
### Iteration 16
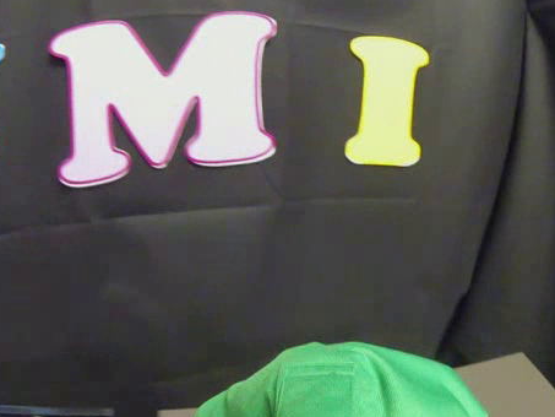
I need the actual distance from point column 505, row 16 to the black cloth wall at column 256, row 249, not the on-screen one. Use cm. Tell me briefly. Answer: Straight line: 77.8 centimetres.
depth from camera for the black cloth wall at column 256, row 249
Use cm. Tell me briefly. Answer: Around 72.5 centimetres.
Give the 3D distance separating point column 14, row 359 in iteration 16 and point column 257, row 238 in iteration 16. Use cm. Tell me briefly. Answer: That's roughly 56.0 centimetres.

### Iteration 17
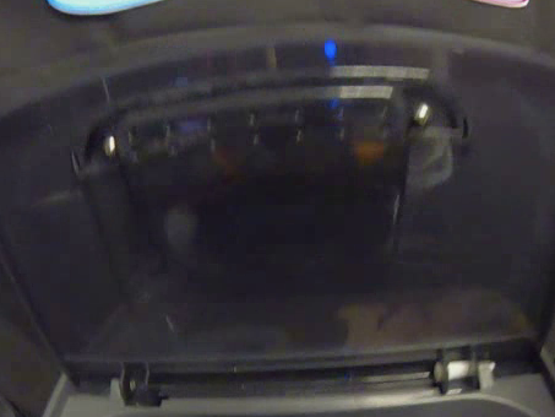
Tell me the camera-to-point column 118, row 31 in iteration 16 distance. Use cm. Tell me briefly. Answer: I'd say 54.1 centimetres.
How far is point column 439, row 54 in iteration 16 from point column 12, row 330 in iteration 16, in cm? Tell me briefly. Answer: That's roughly 99.9 centimetres.
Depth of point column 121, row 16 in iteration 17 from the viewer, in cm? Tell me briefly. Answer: Somewhere near 46.3 centimetres.
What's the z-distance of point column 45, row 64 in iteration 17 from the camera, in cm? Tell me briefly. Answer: 47.1 centimetres or so.
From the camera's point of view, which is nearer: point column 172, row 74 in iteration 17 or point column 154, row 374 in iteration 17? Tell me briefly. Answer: I'd say point column 154, row 374 in iteration 17.
